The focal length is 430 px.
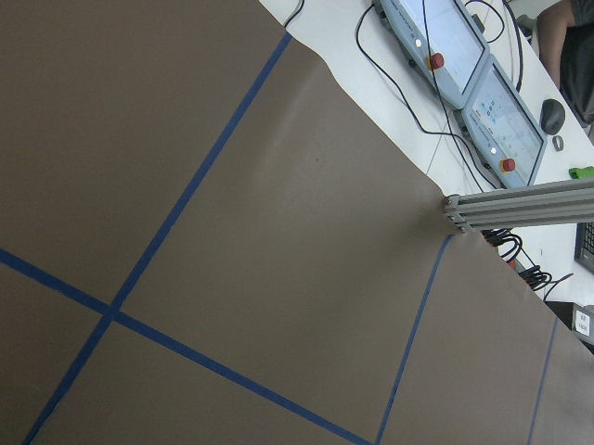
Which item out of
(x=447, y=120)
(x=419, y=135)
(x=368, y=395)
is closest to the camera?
(x=368, y=395)

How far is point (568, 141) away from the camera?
4.126ft

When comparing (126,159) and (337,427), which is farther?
(337,427)

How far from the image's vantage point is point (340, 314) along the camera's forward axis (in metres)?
0.566

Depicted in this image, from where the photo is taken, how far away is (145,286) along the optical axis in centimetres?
42.5

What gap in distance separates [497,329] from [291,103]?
1.817 ft

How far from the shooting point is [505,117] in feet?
3.286

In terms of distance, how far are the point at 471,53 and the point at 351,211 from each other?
22.95 inches

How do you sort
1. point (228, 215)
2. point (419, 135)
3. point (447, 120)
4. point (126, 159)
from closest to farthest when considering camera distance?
point (126, 159), point (228, 215), point (419, 135), point (447, 120)

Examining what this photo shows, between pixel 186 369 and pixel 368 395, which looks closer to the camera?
pixel 186 369

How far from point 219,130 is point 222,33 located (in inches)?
4.51

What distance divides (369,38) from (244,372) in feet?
2.062

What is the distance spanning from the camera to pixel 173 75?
1.505ft

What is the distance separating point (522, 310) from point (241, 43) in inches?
27.86

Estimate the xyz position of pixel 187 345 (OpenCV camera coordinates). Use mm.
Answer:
(-113, 124, 445)

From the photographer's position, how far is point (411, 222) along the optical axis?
662 millimetres

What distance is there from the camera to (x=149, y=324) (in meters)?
0.425

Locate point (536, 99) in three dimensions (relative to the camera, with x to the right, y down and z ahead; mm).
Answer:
(648, -339, 1164)

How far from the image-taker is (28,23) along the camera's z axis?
1.257 ft

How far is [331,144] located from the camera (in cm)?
58.0

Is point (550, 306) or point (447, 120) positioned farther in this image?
point (550, 306)

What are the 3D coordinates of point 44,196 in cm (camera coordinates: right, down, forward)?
(-22.4, -2.6, 38.0)

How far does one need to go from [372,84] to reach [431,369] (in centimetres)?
50.1
